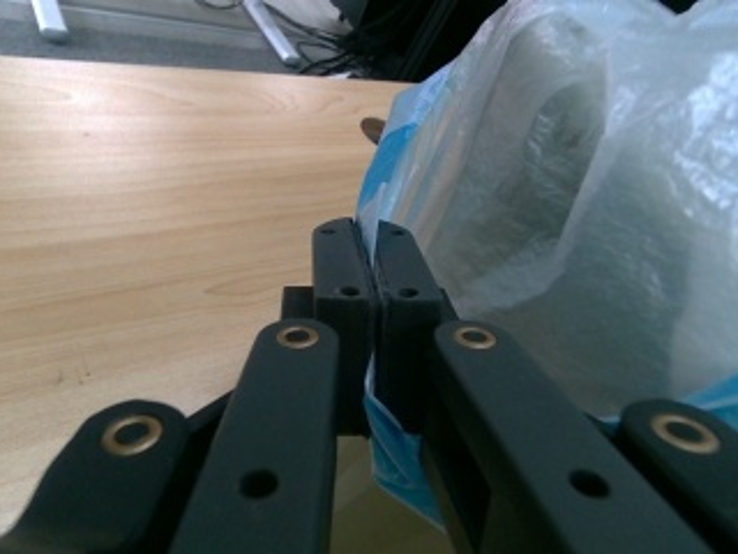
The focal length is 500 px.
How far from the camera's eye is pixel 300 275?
308 millimetres

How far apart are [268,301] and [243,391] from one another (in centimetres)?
22.5

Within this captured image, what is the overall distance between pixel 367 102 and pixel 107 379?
36.8 centimetres

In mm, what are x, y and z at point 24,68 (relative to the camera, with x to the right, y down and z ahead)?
(-228, -138, 310)

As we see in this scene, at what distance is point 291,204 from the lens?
1.134 ft

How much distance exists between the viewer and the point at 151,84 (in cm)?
36.0

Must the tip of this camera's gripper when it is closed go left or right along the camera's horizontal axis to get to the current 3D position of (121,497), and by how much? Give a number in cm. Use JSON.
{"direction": "left", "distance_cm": 2.1}

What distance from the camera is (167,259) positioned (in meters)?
0.27

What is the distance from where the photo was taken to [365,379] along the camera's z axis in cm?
8.7

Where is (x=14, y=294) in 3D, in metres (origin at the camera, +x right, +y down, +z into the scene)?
(-0.165, 0.008, 0.218)

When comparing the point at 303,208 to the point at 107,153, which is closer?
the point at 107,153

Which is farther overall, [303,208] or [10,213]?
[303,208]

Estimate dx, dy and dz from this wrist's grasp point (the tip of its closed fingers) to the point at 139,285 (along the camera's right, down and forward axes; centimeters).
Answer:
(-11.5, 0.9, 14.4)

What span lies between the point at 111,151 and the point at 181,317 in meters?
0.13

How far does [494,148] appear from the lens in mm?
123

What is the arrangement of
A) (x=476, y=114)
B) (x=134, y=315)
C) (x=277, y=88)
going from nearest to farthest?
(x=476, y=114), (x=134, y=315), (x=277, y=88)

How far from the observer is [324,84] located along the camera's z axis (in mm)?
474

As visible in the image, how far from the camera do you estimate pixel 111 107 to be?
325mm

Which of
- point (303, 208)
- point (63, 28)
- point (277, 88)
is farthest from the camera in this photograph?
point (63, 28)

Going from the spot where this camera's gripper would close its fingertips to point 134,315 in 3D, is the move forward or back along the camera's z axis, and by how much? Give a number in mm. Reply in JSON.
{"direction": "forward", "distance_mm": 133}

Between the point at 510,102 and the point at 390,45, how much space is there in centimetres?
180.5

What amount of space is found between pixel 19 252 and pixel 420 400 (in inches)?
9.21

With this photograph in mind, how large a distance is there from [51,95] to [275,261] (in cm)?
18.3

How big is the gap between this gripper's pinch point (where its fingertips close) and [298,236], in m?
0.23

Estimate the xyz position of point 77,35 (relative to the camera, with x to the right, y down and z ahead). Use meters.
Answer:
(-0.825, -0.683, 1.341)

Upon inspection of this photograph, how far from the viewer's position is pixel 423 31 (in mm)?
1543

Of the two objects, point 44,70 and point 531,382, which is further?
point 44,70
